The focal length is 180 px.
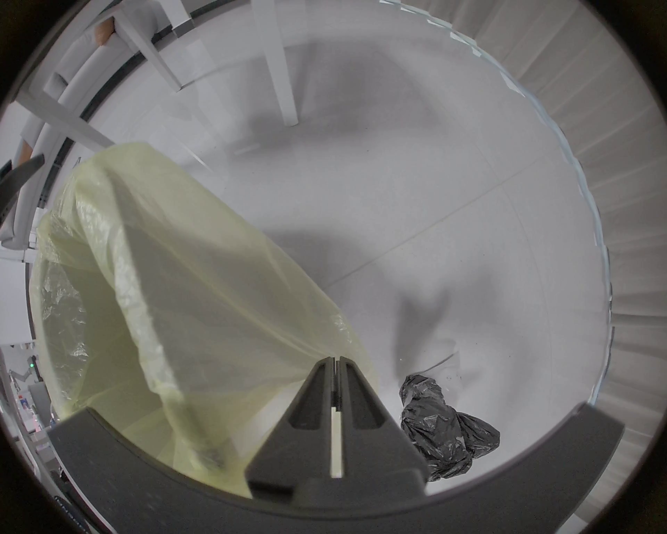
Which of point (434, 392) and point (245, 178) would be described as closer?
point (434, 392)

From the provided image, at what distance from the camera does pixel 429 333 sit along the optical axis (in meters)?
0.262

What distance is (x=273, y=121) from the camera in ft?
0.926

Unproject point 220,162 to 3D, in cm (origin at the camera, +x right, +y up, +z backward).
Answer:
(-21.5, 20.1, -27.9)

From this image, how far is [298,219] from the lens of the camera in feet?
0.893

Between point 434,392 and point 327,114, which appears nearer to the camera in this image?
point 434,392

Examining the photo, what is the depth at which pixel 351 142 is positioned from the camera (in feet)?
0.914

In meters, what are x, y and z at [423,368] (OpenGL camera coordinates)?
(0.152, -0.168, -0.259)

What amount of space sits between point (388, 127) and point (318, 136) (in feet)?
0.445

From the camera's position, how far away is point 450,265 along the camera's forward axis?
0.877 ft

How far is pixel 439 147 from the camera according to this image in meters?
0.278

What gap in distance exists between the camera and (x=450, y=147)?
0.279m

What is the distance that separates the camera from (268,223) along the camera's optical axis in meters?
0.272

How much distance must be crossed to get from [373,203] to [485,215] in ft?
0.738

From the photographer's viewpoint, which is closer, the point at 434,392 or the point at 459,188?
the point at 434,392

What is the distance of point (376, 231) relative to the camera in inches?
10.65

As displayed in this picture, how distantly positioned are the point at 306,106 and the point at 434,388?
540mm

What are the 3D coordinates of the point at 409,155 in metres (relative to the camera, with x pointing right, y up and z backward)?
(0.137, 0.203, -0.277)

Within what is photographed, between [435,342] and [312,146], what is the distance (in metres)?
0.395

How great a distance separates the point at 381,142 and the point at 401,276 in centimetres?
24.1

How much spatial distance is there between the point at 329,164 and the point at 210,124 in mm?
306
